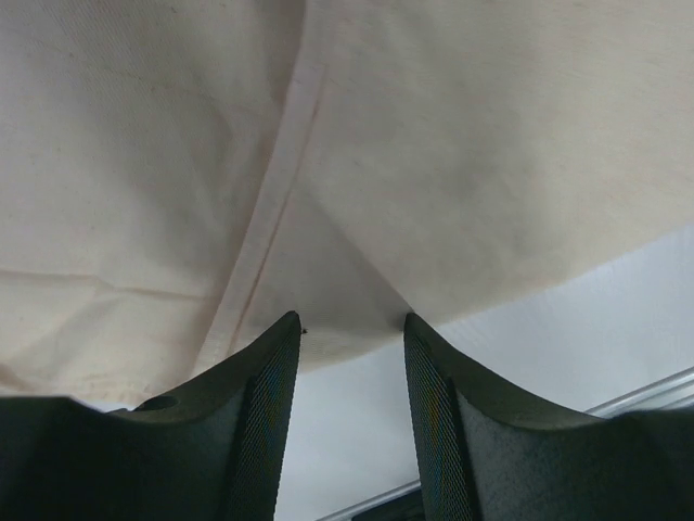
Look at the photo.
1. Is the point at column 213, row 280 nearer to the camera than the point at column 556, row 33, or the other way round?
The point at column 556, row 33
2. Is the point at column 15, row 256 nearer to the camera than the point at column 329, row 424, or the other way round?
The point at column 15, row 256
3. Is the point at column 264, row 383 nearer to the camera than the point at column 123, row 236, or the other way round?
The point at column 264, row 383
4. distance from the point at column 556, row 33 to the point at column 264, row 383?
12.1 cm
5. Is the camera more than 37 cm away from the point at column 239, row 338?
Nope
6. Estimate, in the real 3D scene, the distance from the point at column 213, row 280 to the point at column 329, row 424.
14.0 cm
